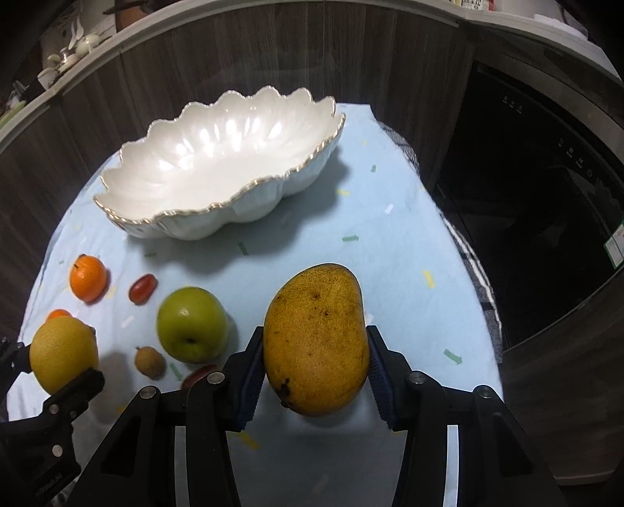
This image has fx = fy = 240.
To keep a napkin apart from the green apple, which side of the photo, right or left, should it be placed on?
Right
Claim one: the yellow fruit at [315, 340] sits left of the green apple. Claim two: the yellow fruit at [315, 340] sits right of the green apple. Which claim is true, the first claim or the second claim?
The second claim
Scanning sideways across the image, starting from which edge, right or left, would the red oblong fruit at [144, 288] turn up later?
Right
